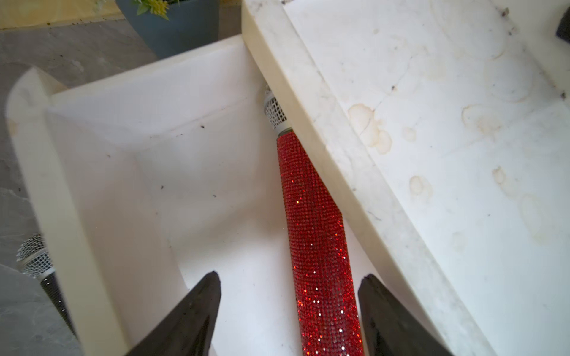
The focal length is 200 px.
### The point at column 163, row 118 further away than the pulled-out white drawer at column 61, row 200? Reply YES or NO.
YES

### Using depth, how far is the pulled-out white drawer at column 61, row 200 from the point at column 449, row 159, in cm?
Straight line: 18.9 cm.

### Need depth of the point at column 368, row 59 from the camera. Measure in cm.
11.1 cm, roughly.

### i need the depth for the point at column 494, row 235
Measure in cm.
It's roughly 10.3 cm from the lens.

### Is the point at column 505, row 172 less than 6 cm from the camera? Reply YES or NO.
NO

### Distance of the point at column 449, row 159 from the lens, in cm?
10.7 cm or so.

